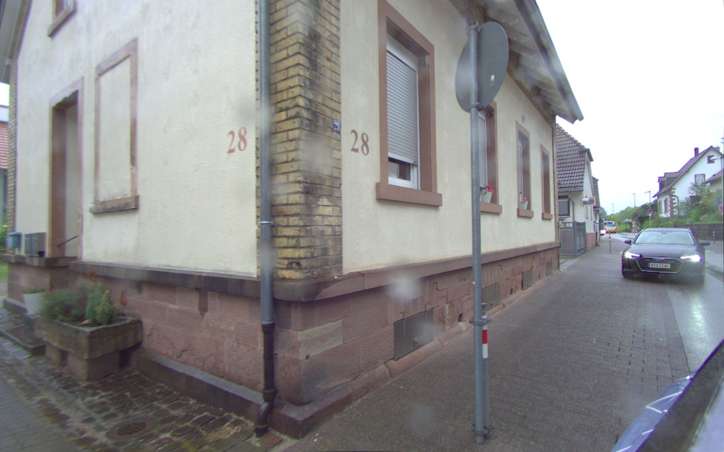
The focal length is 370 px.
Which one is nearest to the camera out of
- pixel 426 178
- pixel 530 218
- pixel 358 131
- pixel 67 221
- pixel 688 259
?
pixel 358 131

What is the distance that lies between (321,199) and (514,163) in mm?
6359

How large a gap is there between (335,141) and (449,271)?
2663 mm

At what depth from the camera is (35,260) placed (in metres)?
6.81

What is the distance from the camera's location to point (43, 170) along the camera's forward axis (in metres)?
6.92

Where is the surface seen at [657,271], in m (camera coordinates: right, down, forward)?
(8.06, 1.29, 10.04)

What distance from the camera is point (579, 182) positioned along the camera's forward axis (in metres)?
21.8

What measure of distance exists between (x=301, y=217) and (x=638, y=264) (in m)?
11.4

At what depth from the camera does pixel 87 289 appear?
4717 millimetres

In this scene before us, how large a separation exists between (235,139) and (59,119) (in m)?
5.42

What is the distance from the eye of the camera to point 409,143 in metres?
4.64

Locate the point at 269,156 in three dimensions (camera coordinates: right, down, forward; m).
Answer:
(-0.69, -0.50, 2.93)

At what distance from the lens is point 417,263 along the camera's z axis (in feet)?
13.8

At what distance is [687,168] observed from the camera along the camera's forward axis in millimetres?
54105

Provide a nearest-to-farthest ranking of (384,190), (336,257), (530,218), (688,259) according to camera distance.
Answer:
(336,257), (384,190), (530,218), (688,259)

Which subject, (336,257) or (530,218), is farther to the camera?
(530,218)

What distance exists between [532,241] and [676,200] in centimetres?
5989

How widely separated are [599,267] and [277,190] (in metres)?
13.7

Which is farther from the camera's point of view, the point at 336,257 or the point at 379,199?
the point at 379,199

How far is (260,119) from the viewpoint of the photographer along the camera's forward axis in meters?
3.01

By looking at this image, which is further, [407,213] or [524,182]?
[524,182]

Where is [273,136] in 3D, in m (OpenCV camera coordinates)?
(-0.66, -0.64, 2.95)

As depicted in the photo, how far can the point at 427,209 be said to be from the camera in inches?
182
